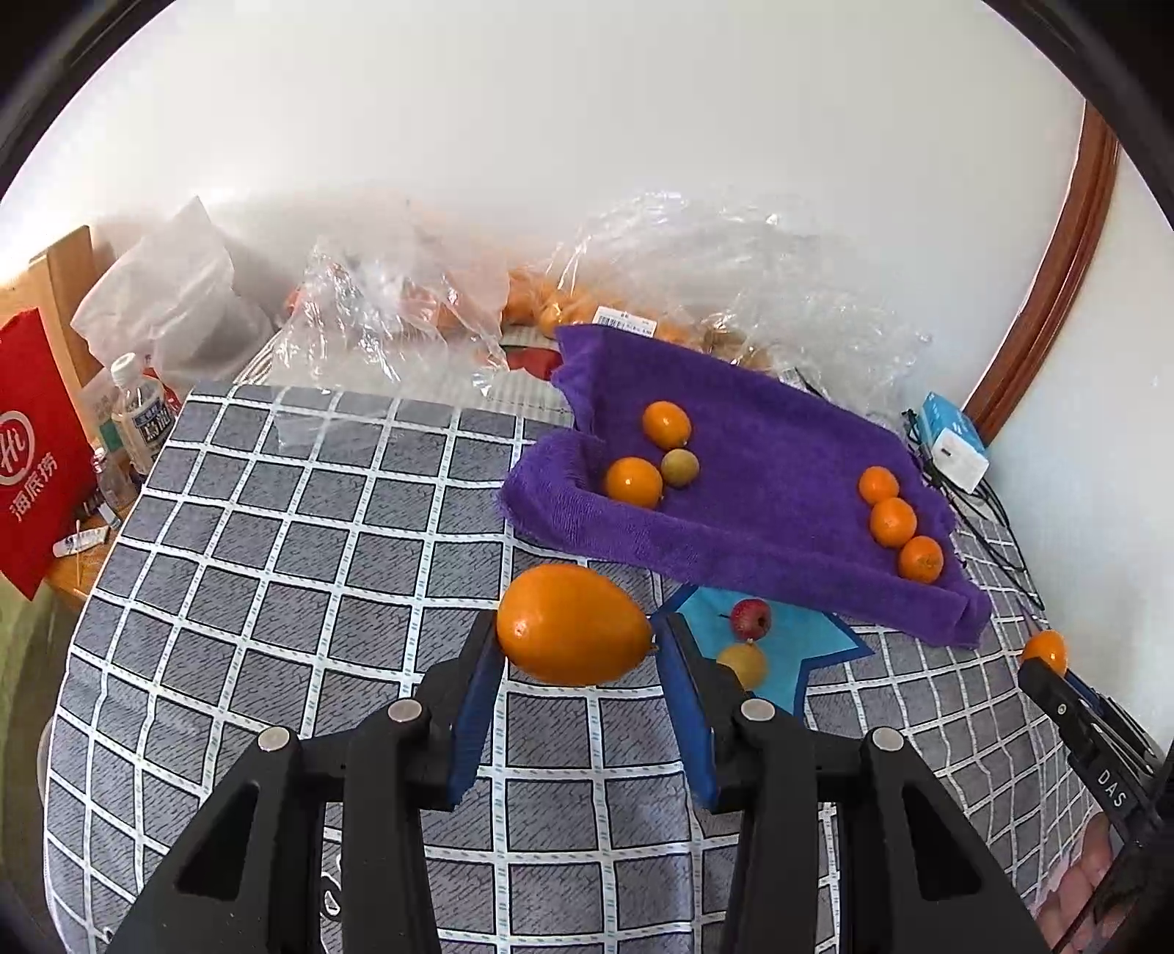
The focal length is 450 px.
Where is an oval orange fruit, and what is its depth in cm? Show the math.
Location: (633, 481)
Endpoints: (606, 473), (663, 489)
Apparent size = √((663 - 606)² + (489 - 473)²) = 59 px
Actual size ≈ 3.4 cm
Depth = focal length · actual size / apparent size = 450 · 3.4 / 59 = 25.9 cm
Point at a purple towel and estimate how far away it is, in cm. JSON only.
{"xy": [772, 521], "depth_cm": 29.4}
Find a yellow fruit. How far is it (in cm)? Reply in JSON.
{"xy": [743, 657], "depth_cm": 20.2}
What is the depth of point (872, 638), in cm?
25.0
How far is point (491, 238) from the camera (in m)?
0.408
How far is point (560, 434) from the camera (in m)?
0.247
